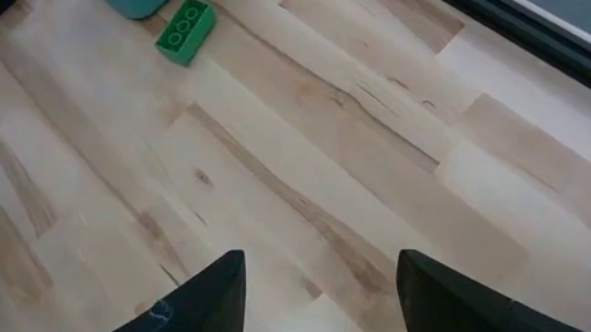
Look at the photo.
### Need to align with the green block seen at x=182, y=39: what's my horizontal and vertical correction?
Jog 122mm left and 64mm up.

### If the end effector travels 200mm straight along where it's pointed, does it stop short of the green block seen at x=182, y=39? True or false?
true

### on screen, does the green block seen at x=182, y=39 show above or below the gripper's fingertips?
The green block seen at x=182, y=39 appears above the gripper's fingertips in the photo.

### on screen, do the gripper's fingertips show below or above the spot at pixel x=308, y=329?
In the image, the gripper's fingertips are above the spot at pixel x=308, y=329.

